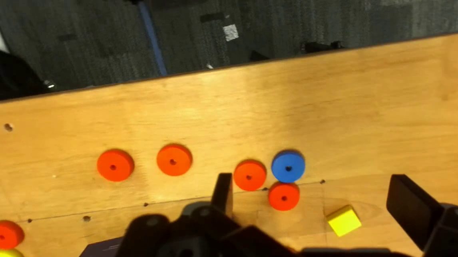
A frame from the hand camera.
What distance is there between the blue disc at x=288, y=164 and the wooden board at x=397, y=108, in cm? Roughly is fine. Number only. 13
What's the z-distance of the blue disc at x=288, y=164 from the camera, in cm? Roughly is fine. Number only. 33
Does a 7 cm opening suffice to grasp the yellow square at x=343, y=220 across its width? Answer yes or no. yes
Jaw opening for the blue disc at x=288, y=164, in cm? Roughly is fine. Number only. 4
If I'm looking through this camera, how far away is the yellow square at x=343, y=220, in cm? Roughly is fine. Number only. 36
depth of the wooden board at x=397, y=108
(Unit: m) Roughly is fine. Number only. 0.31
